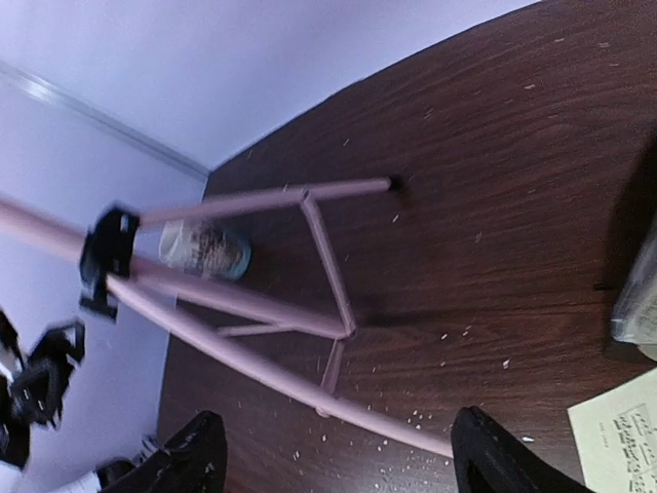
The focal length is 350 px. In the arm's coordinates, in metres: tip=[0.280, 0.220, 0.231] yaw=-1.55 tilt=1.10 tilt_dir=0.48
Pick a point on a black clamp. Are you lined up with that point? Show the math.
Black clamp: pixel (110, 241)
Where the gripper would land if lowered vertically: (517, 407)
Gap right in the picture ≈ -0.132 m
Gap up in the picture ≈ 0.095 m
Picture right, in the arm's axes = (cos(yaw), sin(yaw)) = (cos(-1.55), sin(-1.55)) = (0.021, -1.000)
Picture up, in the arm's axes = (-sin(yaw), cos(yaw)) = (1.000, 0.021)
Move = gap right * picture right + gap up * picture up = -0.132 * (0.021, -1.000) + 0.095 * (1.000, 0.021) = (0.092, 0.134) m
Target = tip + move = (0.280, 0.220) + (0.092, 0.134) = (0.372, 0.354) m
Distance to move = sqrt(0.092^2 + 0.134^2) = 0.163 m
Lined up (within 0.02 m)? 0.163 >= 0.02, so no
